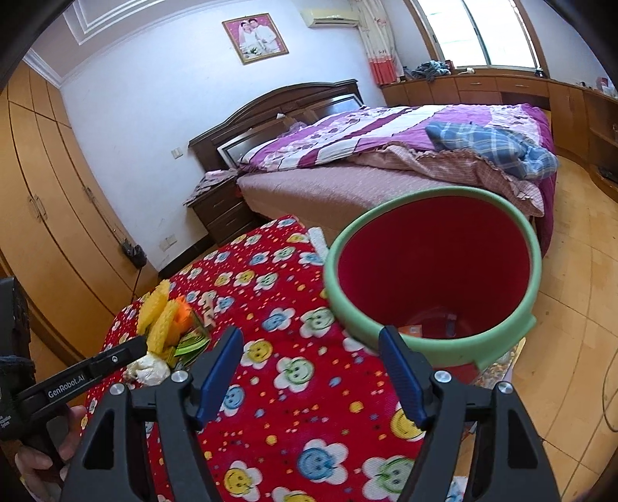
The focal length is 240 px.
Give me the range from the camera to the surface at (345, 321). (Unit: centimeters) 20.5 cm
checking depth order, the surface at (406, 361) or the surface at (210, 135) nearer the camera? the surface at (406, 361)
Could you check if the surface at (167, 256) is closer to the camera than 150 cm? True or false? false
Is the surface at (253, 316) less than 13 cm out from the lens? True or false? false
